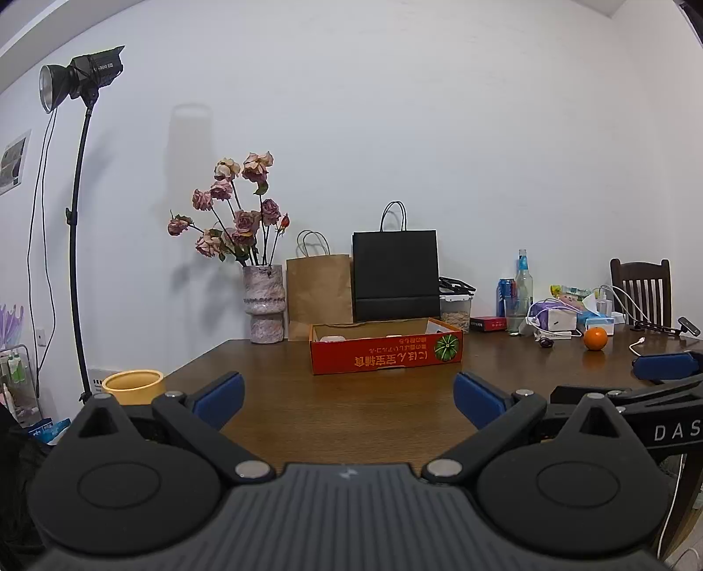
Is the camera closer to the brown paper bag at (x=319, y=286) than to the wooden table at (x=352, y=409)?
No

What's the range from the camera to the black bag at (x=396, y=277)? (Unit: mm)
Approx. 954 mm

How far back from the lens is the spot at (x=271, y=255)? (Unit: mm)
Approx. 1057 mm

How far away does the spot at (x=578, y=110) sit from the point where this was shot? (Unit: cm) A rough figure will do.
Approx. 101 cm

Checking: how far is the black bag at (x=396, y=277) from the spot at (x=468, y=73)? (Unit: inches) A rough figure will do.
Approx. 35 in

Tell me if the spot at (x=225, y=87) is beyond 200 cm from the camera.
No

